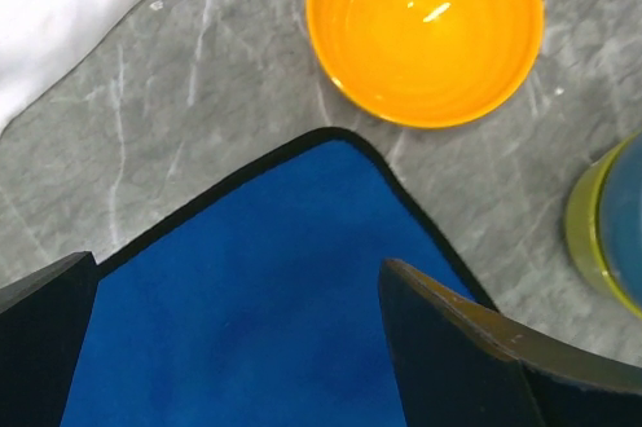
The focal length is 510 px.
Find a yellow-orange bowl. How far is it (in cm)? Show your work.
Location: (426, 17)
Opposite edges: (307, 12), (542, 12)
Apparent size = 542 - 307 = 235 px
Actual size: about 12.6 cm
Depth = focal length * actual size / apparent size = 510 * 12.6 / 235 = 27.3 cm
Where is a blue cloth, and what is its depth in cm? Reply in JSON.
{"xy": [236, 392], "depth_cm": 28.9}
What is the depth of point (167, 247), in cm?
29.5
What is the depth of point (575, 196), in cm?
28.5
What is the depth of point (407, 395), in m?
0.121
